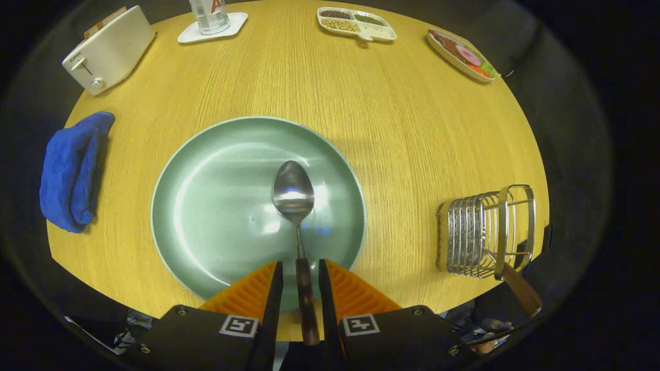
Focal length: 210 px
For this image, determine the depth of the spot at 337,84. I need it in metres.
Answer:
0.236
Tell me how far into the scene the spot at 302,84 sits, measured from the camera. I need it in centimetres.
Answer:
22.6
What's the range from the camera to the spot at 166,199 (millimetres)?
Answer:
144
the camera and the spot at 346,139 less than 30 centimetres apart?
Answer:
Yes.
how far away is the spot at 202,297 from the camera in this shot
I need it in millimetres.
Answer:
122
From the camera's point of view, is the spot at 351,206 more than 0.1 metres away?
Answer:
Yes.
